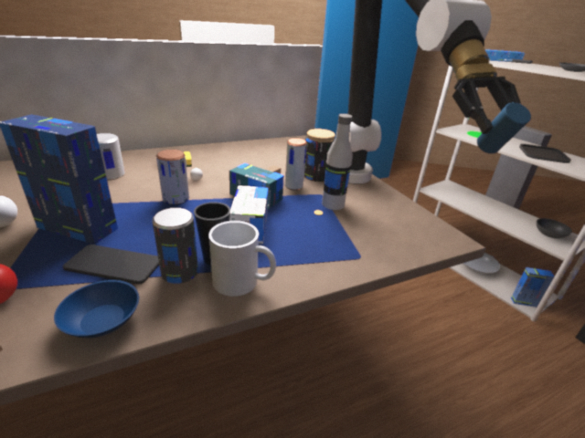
Query: Estimate depth: the mug seen at 237,260. Roughly is fine.
Result: approx. 57 centimeters
Query: From the camera, how far is the box seen at 61,176? Roughly is fine.
Result: approx. 65 centimeters
Query: distance from the box seen at 61,176 to the can seen at 175,245? Roughly is fine.
Result: approx. 27 centimeters
Query: What distance separates the can seen at 175,245 from the camera? Roughly is fine.
Result: approx. 58 centimeters
Query: Given the spot at pixel 162,377 and the spot at pixel 136,259, return the one closer to the camera.
Result: the spot at pixel 136,259
